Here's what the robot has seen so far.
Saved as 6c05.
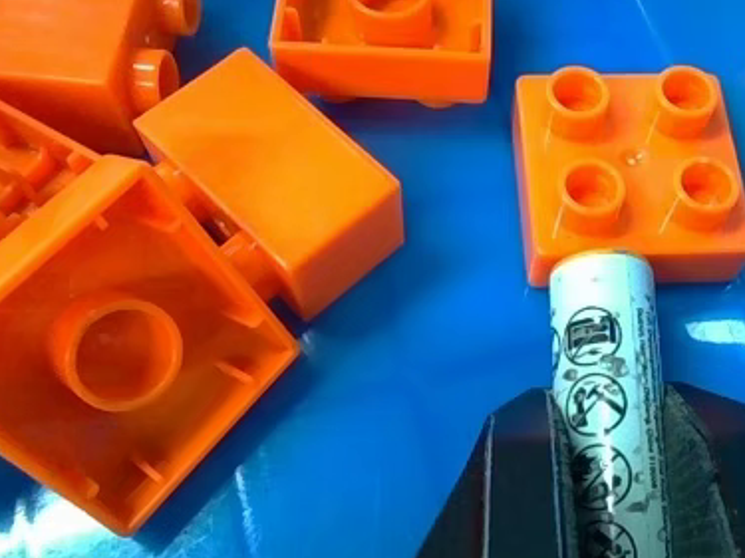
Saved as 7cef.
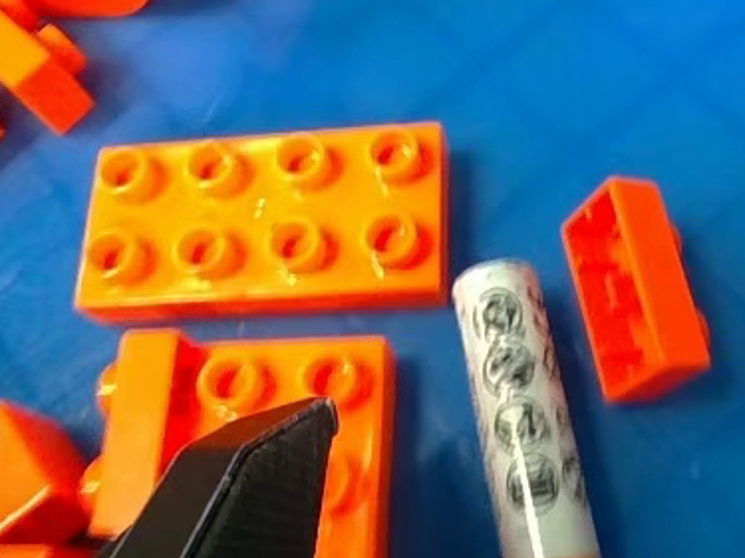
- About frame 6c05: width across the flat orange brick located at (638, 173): 1.3 inches
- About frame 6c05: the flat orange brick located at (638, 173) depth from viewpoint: 4.5 inches
